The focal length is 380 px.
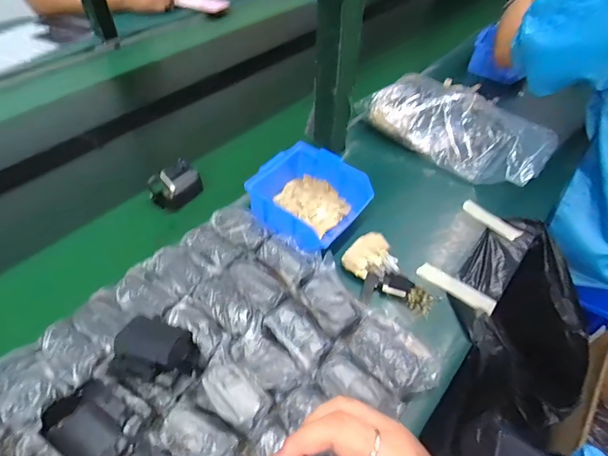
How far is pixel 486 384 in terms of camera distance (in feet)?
1.55

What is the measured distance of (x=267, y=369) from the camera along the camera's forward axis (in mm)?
363

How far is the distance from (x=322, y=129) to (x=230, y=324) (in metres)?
0.35

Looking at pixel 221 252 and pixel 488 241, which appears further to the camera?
pixel 488 241

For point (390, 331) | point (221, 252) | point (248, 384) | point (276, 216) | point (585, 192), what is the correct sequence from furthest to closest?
1. point (585, 192)
2. point (276, 216)
3. point (221, 252)
4. point (390, 331)
5. point (248, 384)

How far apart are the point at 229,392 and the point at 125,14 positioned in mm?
1159

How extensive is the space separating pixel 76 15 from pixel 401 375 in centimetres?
121.1

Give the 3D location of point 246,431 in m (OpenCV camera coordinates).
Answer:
(-0.050, 0.178, 0.333)

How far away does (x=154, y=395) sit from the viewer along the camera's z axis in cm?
34.6

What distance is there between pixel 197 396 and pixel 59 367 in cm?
13.3

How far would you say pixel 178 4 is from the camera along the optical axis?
44.63 inches

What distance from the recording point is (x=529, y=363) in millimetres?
617

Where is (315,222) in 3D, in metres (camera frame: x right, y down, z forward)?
(0.016, -0.008, 0.537)

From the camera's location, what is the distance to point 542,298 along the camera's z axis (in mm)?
574

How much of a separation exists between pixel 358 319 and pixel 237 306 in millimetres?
130

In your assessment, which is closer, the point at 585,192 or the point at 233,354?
the point at 233,354

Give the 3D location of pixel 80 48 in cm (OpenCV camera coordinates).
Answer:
(-52.6, -42.2, 89.8)

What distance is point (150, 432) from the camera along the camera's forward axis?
329 millimetres

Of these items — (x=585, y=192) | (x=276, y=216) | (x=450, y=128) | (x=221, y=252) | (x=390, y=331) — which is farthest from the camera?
(x=585, y=192)

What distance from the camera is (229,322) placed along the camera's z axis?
1.279ft

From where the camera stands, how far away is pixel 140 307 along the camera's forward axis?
39.8cm

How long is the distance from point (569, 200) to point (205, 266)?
718 mm
